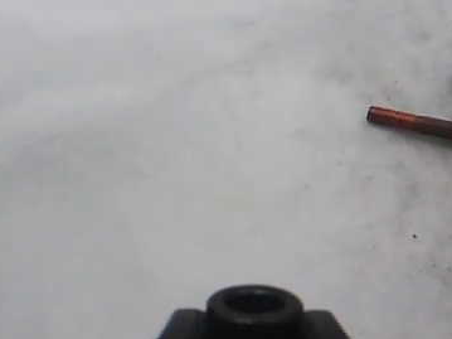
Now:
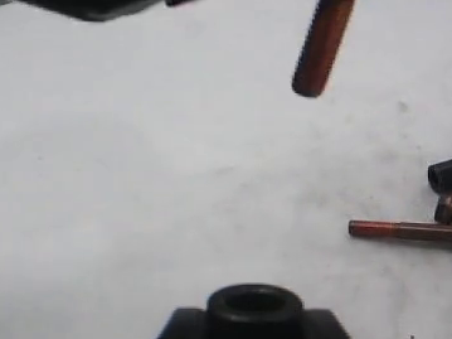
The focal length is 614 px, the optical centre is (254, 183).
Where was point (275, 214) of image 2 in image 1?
[293, 85]
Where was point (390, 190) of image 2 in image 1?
[417, 75]
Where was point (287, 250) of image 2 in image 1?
[302, 127]
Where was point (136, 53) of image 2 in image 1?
out of view
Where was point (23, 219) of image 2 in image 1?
[23, 51]
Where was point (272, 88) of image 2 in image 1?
out of view
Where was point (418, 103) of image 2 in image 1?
out of view
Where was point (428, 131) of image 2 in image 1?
out of view
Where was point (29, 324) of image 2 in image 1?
[33, 170]
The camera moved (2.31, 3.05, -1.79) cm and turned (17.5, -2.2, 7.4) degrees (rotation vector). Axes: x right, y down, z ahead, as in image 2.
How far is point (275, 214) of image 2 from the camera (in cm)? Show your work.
Match in image 1: (293, 85)
Lens distortion: small
Without the rotation = (293, 85) rotated by (-17.5, 2.2, -7.4) degrees = (316, 268)
Parallax in y = 268 - 214 = 54 px
Pixels from centre = 268 - 183 = 85 px
Depth = (focal length * move down - pixels from centre * move ahead) / parallax = (614 * 3.05 - 85 * (-1.79)) / 54 = (1872.7 - (-152.15)) / 54 = 2024.85 / 54 = 37.5 cm
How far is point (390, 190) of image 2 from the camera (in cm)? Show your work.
Match in image 1: (417, 75)
Lens distortion: small
Without the rotation = (417, 75) rotated by (-17.5, 2.2, -7.4) degrees = (437, 242)
Parallax in y = 242 - 190 = 52 px
Pixels from centre = 242 - 183 = 59 px
Depth = (focal length * move down - pixels from centre * move ahead) / parallax = (614 * 3.05 - 59 * (-1.79)) / 52 = (1872.7 - (-105.61)) / 52 = 1978.31 / 52 = 38.0 cm
